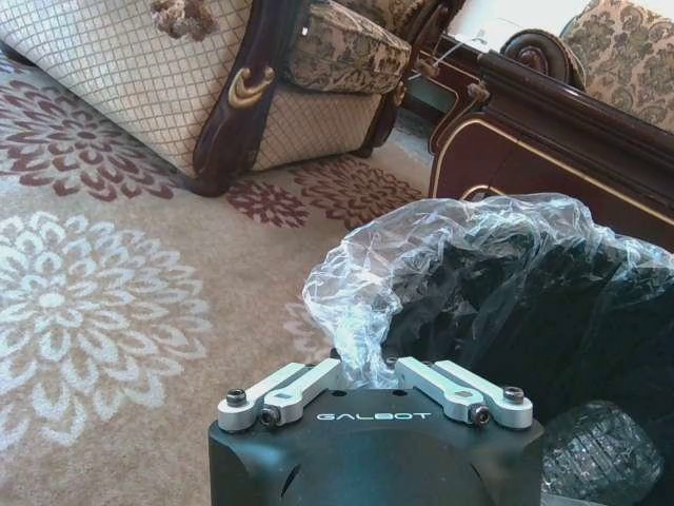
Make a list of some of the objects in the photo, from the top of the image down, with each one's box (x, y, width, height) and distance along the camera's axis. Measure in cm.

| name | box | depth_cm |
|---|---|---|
| patterned seat cushion | [285, 0, 126, 94] | 96.8 |
| patterned seat cushion | [562, 0, 112, 133] | 200.5 |
| beige upholstered sofa | [0, 0, 463, 195] | 91.8 |
| dark wooden table | [430, 53, 244, 198] | 69.7 |

